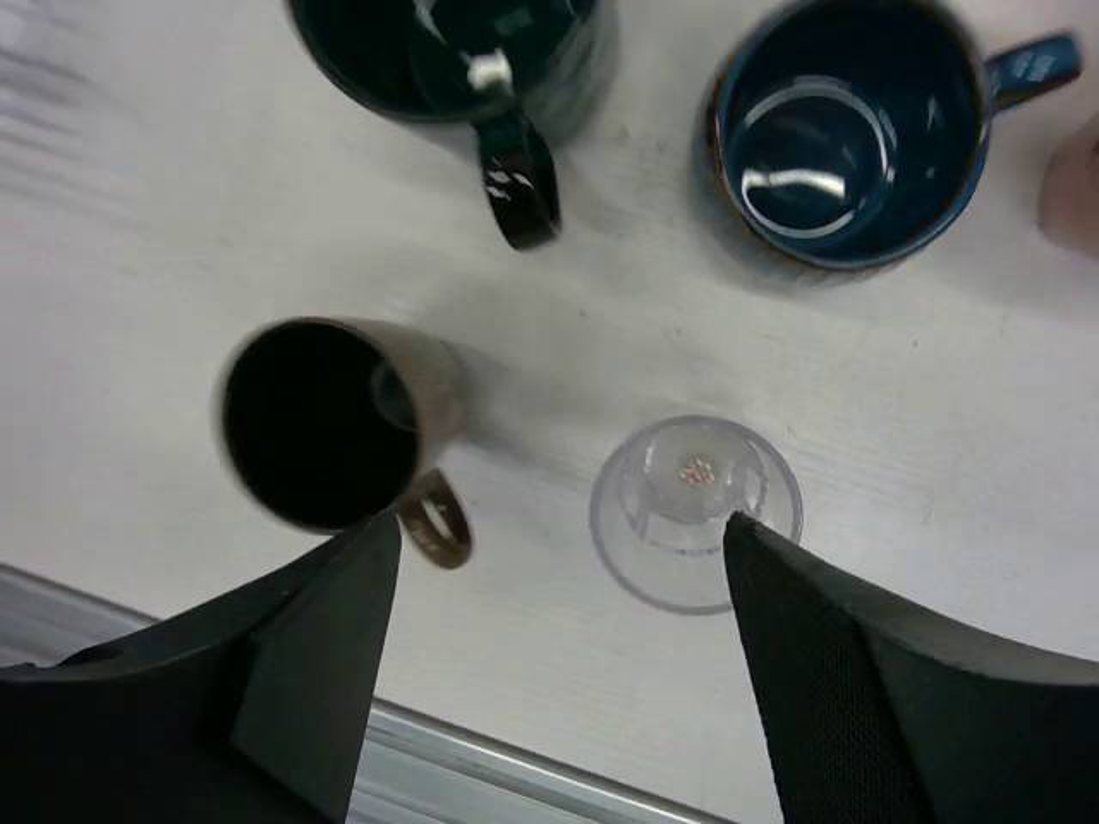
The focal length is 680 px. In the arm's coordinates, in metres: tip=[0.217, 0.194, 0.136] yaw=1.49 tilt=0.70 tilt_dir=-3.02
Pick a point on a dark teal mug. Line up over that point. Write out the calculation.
Dark teal mug: pixel (512, 47)
Where the gripper would land: (615, 406)
Error right in the image ~ -0.039 m
Error up in the image ~ 0.136 m
Image right, in the arm's axes = (cos(yaw), sin(yaw)) = (cos(1.49), sin(1.49)) = (0.081, 0.997)
Image up, in the arm's axes = (-sin(yaw), cos(yaw)) = (-0.997, 0.081)
Move = error right * image right + error up * image up = -0.039 * (0.081, 0.997) + 0.136 * (-0.997, 0.081) = (-0.139, -0.028) m
Goal = tip + move = (0.217, 0.194) + (-0.139, -0.028) = (0.078, 0.166) m
Distance to move = sqrt((-0.139)**2 + (-0.028)**2) = 0.142 m
Lined up before the move (within 0.02 m)? 0.142 >= 0.02, so no
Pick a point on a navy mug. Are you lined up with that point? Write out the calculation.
Navy mug: pixel (849, 115)
Where the gripper would land: (615, 406)
Error right in the image ~ 0.083 m
Error up in the image ~ 0.107 m
Image right, in the arm's axes = (cos(yaw), sin(yaw)) = (cos(1.49), sin(1.49)) = (0.081, 0.997)
Image up, in the arm's axes = (-sin(yaw), cos(yaw)) = (-0.997, 0.081)
Move = error right * image right + error up * image up = 0.083 * (0.081, 0.997) + 0.107 * (-0.997, 0.081) = (-0.100, 0.091) m
Goal = tip + move = (0.217, 0.194) + (-0.100, 0.091) = (0.117, 0.285) m
Distance to move = sqrt((-0.100)**2 + 0.091**2) = 0.135 m
Lined up (within 0.02 m)? 0.135 >= 0.02, so no
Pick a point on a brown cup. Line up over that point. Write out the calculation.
Brown cup: pixel (340, 416)
Where the gripper would land: (615, 406)
Error right in the image ~ -0.101 m
Error up in the image ~ 0.000 m
Image right, in the arm's axes = (cos(yaw), sin(yaw)) = (cos(1.49), sin(1.49)) = (0.081, 0.997)
Image up, in the arm's axes = (-sin(yaw), cos(yaw)) = (-0.997, 0.081)
Move = error right * image right + error up * image up = -0.101 * (0.081, 0.997) + 0.000 * (-0.997, 0.081) = (-0.008, -0.101) m
Goal = tip + move = (0.217, 0.194) + (-0.008, -0.101) = (0.209, 0.093) m
Distance to move = sqrt((-0.008)**2 + (-0.101)**2) = 0.101 m
Lined up before the move (within 0.02 m)? 0.101 >= 0.02, so no
